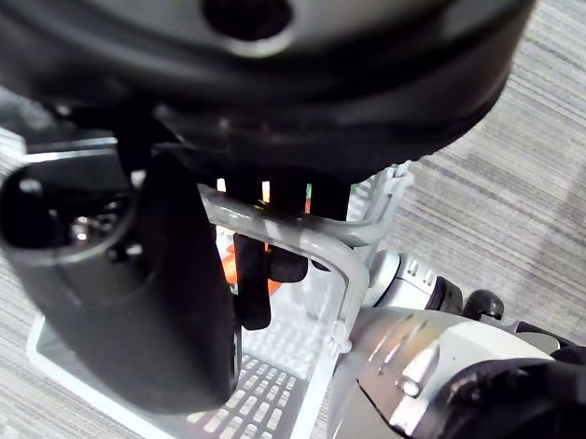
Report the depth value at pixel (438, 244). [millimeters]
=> Close to 546 millimeters.
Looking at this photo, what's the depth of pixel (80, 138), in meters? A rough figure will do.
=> I'd estimate 0.05 meters.
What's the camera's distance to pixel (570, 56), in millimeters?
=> The camera is 528 millimeters from pixel (570, 56).
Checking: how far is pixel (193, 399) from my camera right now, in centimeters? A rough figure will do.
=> About 8 centimeters.
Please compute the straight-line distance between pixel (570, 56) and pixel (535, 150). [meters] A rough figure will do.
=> About 0.20 meters apart.
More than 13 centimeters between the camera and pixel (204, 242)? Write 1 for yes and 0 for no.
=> 0
